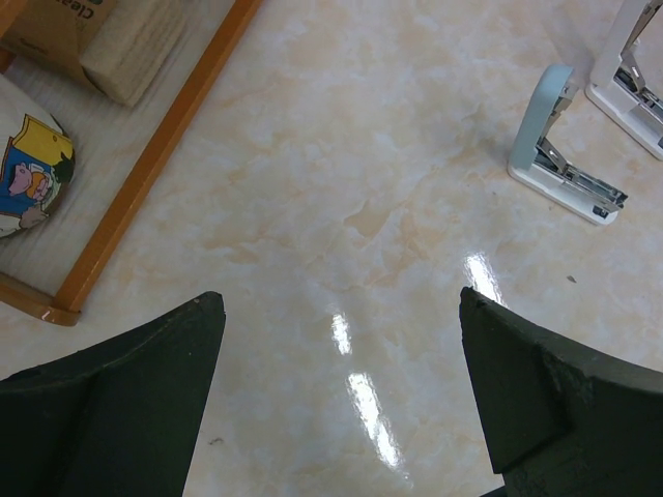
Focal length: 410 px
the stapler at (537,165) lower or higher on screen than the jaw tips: higher
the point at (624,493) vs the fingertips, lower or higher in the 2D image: lower
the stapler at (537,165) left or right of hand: right
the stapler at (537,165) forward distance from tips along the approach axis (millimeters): 197
